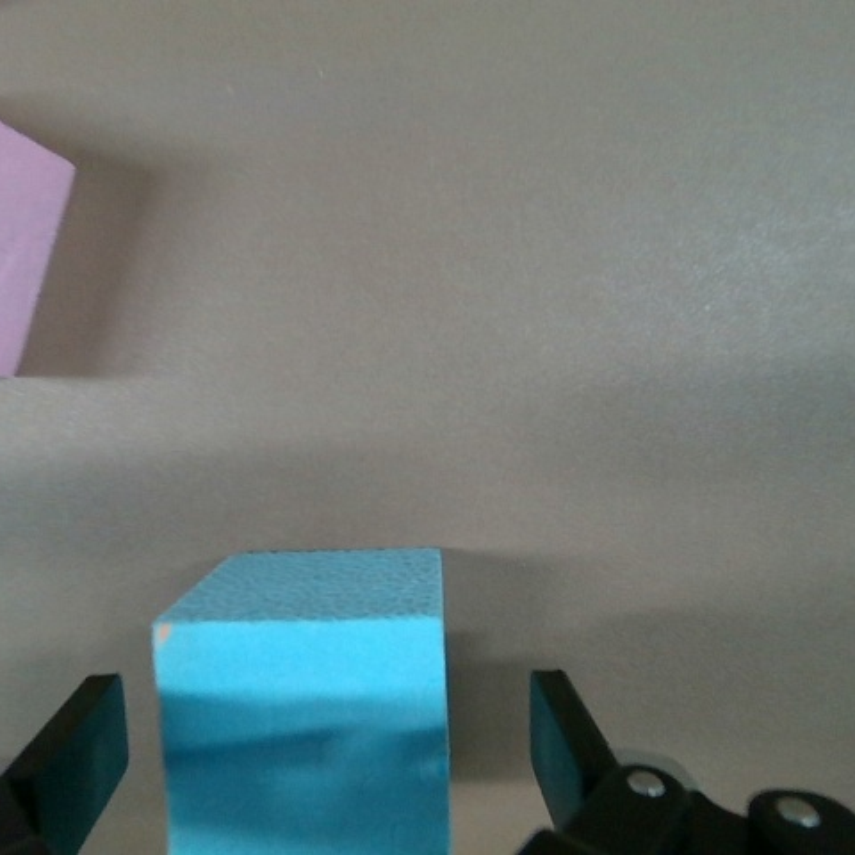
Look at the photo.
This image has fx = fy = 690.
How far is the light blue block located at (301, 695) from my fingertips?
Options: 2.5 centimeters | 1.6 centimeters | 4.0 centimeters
4.0 centimeters
